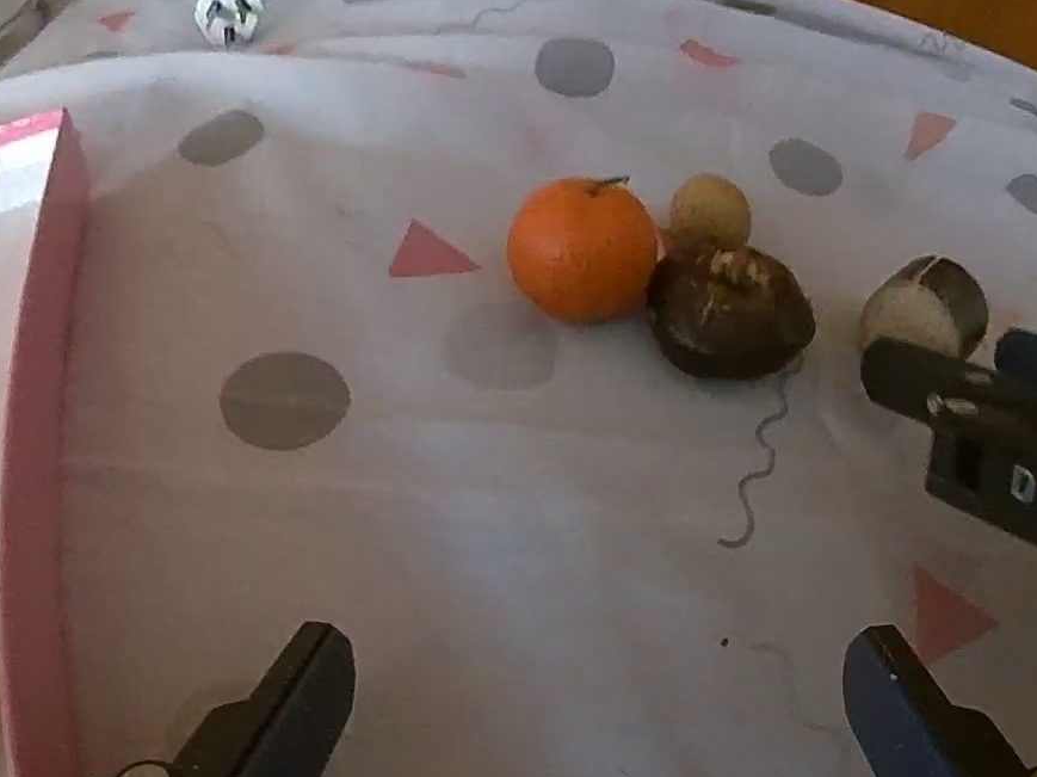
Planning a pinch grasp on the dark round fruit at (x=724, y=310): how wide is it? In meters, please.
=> Approximately 0.043 m.
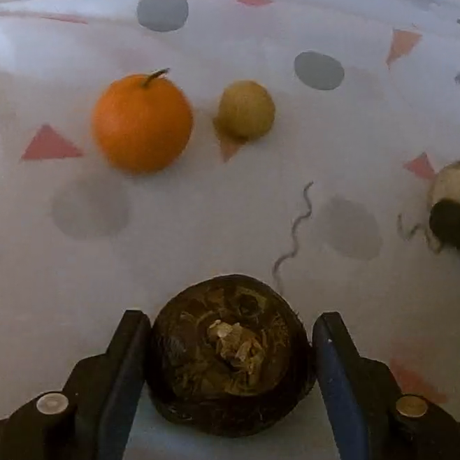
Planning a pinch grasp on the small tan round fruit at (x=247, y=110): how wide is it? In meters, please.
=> Approximately 0.024 m.
